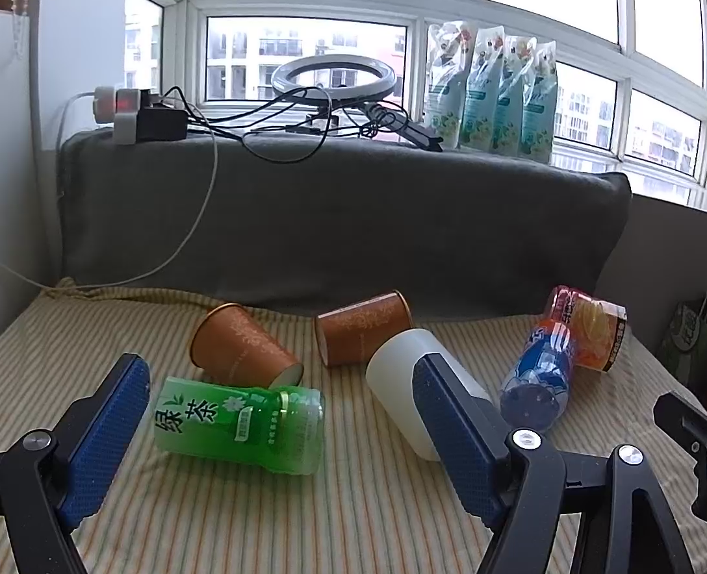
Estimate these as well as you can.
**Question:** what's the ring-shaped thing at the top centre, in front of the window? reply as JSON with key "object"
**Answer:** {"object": "ring light"}

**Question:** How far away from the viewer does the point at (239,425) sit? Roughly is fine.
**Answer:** 25 centimeters

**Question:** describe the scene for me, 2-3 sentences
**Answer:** Several drink containers and cups lie on their sides on a striped cloth, with black and blue gripper fingers reaching in from the bottom. Behind them is a grey padded backrest with cables, a ring light and some pouches on top. Windows at the back look out on other buildings.

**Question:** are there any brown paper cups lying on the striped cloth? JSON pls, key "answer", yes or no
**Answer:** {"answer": "yes"}

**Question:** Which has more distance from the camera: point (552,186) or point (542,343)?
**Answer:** point (552,186)

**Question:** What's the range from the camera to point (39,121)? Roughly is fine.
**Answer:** 38 centimeters

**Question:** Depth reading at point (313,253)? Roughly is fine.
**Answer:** 49 centimeters

